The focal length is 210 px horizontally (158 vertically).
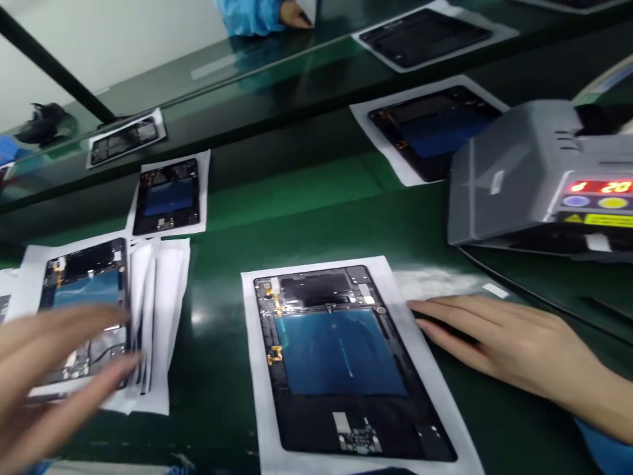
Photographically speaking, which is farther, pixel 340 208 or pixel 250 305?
pixel 340 208

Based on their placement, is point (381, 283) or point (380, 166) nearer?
point (381, 283)

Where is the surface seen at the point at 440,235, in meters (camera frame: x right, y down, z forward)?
(0.153, -0.003, 0.354)

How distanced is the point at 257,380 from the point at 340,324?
0.136 metres

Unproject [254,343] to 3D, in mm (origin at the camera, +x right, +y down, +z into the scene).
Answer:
(-79, 186, 267)

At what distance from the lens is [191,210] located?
377 mm

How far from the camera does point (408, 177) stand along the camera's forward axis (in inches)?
15.87

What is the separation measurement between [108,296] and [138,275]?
53 mm

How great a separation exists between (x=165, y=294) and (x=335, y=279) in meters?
0.254

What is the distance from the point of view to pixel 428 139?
17.24 inches

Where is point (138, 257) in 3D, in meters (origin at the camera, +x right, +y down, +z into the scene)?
(-0.265, 0.041, 0.259)

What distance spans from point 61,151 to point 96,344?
1148 mm

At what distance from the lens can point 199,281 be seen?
309mm

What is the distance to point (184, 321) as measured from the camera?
11.20 inches

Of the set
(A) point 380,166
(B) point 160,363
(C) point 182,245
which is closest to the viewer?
(B) point 160,363

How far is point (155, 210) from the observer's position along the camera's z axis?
381mm

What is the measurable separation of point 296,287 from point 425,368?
16.5cm

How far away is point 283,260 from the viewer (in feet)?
1.092

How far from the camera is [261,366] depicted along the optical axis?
0.254m

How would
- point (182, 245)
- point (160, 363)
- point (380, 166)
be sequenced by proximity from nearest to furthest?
1. point (160, 363)
2. point (182, 245)
3. point (380, 166)

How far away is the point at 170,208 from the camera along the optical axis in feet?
1.255

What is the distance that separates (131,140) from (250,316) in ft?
2.443

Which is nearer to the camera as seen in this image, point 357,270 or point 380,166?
point 357,270
